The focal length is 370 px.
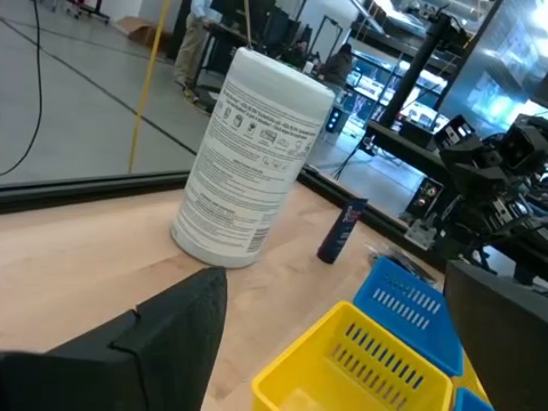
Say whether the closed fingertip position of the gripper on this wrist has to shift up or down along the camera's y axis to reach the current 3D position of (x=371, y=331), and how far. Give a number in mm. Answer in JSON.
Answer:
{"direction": "down", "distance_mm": 91}

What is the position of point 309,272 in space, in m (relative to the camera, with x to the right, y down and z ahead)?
(0.047, 0.086, 0.475)

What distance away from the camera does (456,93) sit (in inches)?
41.29

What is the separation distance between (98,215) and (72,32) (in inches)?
222.40

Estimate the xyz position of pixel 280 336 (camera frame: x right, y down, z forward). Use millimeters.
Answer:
(6, 123, 346)

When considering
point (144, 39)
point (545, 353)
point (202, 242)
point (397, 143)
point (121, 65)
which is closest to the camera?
point (545, 353)

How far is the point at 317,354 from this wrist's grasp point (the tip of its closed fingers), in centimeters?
23.5

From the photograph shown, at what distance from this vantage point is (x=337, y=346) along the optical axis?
334mm

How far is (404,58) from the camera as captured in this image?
13.433 feet

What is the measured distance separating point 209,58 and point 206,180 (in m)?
5.189

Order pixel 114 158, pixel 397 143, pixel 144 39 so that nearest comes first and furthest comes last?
pixel 397 143 → pixel 114 158 → pixel 144 39

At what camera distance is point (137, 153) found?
8.868 ft

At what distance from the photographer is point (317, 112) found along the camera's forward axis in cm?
35.2

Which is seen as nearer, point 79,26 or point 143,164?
point 143,164

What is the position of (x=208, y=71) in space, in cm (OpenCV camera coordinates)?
(-90.1, -186.6, 522.8)

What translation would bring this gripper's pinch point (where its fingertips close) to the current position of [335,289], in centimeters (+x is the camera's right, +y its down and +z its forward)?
(6.0, 8.6, 35.4)

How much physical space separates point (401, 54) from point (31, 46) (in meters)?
3.963

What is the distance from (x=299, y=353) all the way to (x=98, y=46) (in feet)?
19.038

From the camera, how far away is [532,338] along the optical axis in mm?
67

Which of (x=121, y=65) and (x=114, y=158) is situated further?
(x=121, y=65)

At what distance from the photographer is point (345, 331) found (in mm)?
331

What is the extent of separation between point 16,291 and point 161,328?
266 mm

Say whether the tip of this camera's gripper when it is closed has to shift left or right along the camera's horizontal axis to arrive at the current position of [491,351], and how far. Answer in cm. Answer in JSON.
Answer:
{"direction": "right", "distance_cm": 3.2}

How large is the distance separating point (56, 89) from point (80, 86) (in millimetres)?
344

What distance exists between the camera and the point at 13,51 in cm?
352.3

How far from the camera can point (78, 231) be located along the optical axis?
1.185 ft

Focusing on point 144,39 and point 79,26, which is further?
point 144,39
